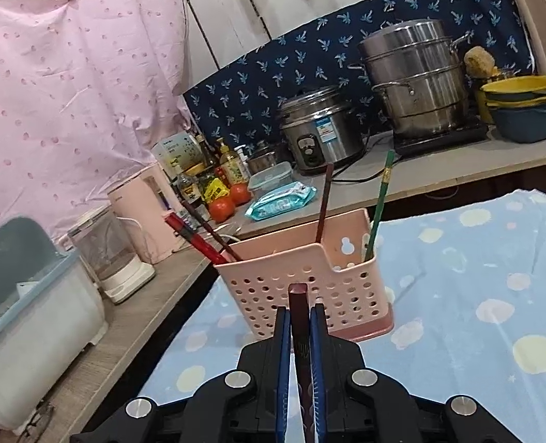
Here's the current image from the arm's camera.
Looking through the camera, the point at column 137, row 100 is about 114.1 centimetres away.
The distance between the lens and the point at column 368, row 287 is 34.7 centimetres.
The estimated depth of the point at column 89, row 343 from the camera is 57.3 centimetres.
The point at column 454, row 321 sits 31.9 centimetres from the camera.
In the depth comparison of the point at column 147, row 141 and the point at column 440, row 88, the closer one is the point at column 440, row 88.
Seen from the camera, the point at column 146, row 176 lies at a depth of 81.8 centimetres.
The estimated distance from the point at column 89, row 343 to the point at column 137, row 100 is 94.3 centimetres.
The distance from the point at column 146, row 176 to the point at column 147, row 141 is 49.0 centimetres.
